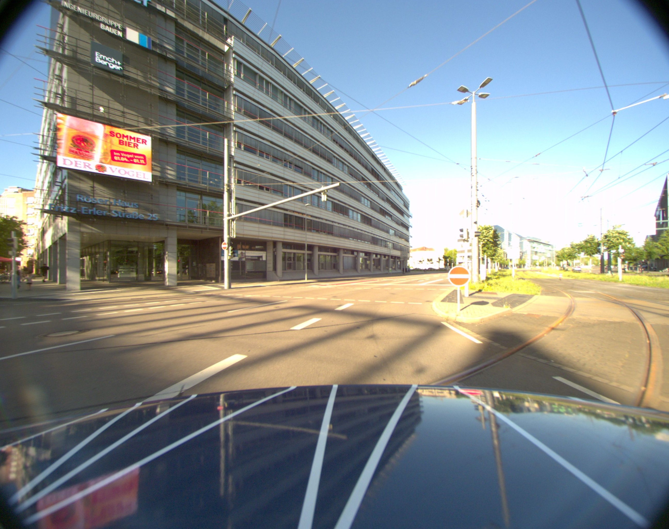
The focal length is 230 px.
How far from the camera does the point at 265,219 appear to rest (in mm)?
23187

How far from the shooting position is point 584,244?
119 ft

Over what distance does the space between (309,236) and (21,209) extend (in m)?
85.6

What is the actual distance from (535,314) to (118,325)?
12747 millimetres

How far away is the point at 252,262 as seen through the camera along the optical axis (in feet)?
80.3

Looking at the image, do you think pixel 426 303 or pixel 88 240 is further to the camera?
pixel 88 240

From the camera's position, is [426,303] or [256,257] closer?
[426,303]

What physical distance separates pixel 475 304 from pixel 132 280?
26.5 m

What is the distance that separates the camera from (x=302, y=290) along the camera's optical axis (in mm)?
16447

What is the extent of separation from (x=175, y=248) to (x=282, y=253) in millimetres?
9696

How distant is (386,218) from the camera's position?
174 ft

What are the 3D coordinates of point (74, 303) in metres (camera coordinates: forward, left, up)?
(12.30, 13.70, -1.88)

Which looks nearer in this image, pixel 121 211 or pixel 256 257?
pixel 121 211

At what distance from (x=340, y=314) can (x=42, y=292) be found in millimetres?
21501

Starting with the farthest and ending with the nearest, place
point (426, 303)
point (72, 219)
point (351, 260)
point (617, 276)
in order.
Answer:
point (351, 260), point (617, 276), point (72, 219), point (426, 303)

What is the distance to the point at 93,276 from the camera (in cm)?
2400

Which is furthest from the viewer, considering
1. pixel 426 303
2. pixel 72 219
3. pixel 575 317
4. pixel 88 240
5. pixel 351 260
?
pixel 351 260

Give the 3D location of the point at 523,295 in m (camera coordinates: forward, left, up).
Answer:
(11.60, -9.24, -1.39)

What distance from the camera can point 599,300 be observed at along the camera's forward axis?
998 centimetres

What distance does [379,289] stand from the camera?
1715cm

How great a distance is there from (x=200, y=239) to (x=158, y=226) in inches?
212

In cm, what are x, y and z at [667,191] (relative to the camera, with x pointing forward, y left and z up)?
(5866, -8279, 1896)

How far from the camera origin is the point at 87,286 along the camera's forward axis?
18.5 metres
